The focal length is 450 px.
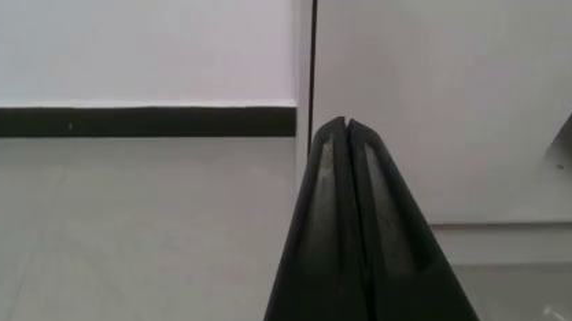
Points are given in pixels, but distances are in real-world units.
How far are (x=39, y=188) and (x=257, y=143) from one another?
393mm

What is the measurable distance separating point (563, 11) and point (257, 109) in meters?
0.55

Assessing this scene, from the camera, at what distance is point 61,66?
74.7 cm

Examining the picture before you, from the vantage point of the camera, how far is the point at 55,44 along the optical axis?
71.6 cm

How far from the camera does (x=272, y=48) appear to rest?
72.2 cm

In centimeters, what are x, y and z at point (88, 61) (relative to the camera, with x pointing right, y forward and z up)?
(-32.3, 74.0, 16.3)

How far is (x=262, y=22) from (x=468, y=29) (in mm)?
388

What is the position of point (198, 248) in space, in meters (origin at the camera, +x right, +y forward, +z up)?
(-0.145, 0.745, -0.145)

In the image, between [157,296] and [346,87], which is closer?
[346,87]

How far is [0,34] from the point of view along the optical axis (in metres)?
0.70

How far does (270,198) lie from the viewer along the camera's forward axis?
79.6cm

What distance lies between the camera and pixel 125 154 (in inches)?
33.32

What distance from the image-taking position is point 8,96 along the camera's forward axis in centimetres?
79.5

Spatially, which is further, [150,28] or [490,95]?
[150,28]

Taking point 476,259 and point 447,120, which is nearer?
point 447,120

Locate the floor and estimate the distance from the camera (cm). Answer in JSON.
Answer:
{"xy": [78, 259], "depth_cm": 73.5}

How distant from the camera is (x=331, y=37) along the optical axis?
0.37 m

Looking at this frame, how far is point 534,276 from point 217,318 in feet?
1.72
